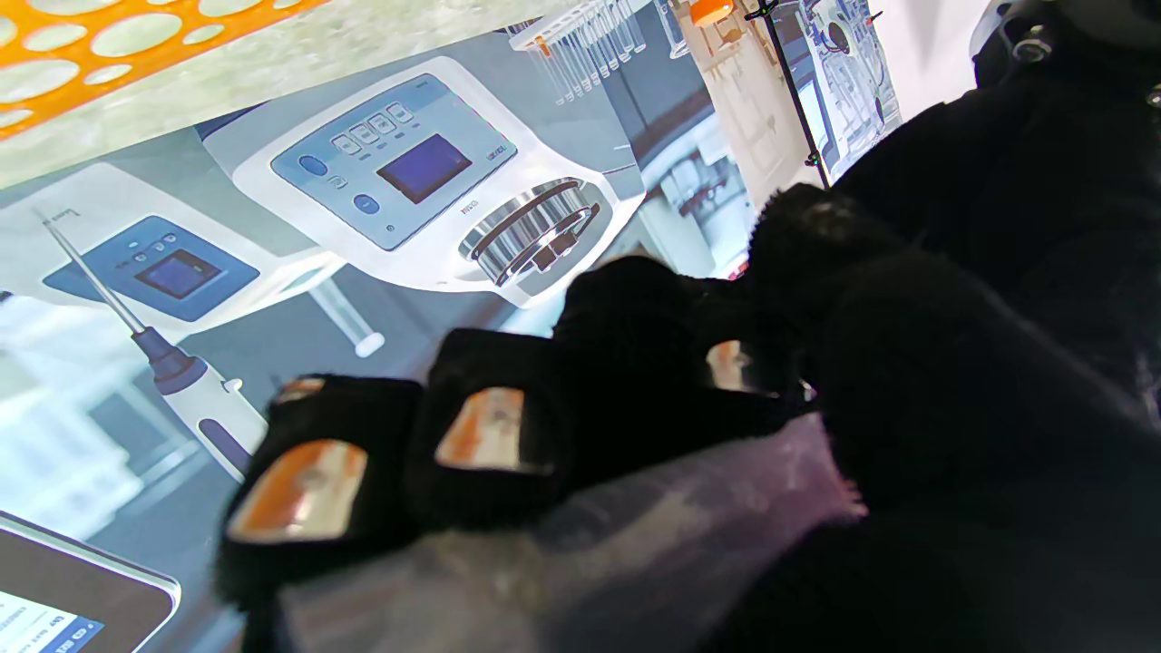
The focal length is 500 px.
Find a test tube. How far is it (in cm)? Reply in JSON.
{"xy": [328, 296], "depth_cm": 56.6}
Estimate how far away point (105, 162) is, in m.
0.441
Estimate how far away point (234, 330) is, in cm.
49.7
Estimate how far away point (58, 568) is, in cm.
38.9
